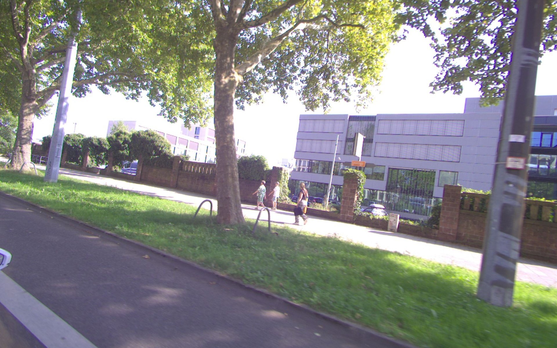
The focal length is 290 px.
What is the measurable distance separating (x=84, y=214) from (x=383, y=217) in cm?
1260

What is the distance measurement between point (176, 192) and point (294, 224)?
35.3ft

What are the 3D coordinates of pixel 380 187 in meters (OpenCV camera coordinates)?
(16.75, 0.96, 47.55)

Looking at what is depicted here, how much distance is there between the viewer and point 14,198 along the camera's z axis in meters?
7.95

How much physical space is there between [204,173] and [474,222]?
54.6 feet

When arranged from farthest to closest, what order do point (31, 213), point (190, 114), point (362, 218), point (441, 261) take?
point (190, 114)
point (362, 218)
point (441, 261)
point (31, 213)

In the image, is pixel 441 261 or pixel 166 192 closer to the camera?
pixel 441 261

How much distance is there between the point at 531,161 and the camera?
4.79m

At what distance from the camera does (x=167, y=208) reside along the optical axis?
1021 centimetres

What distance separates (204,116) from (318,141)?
34.0 metres

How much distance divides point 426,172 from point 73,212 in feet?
153

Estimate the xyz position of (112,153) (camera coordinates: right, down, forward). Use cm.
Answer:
(-1601, -263, 2738)

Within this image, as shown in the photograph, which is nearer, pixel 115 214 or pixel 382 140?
pixel 115 214

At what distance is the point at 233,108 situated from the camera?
8.29 meters

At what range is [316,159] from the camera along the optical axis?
177 feet

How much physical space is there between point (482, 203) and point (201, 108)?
19780 mm

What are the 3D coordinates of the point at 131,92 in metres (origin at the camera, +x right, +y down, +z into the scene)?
(-11.50, -6.70, 22.18)

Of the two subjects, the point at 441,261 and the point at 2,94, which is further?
the point at 2,94

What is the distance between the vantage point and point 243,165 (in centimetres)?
1923

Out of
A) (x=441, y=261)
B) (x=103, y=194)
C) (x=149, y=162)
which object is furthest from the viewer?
(x=149, y=162)

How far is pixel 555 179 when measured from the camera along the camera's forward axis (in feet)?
127

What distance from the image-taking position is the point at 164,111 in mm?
22381

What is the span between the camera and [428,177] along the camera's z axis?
44145 millimetres
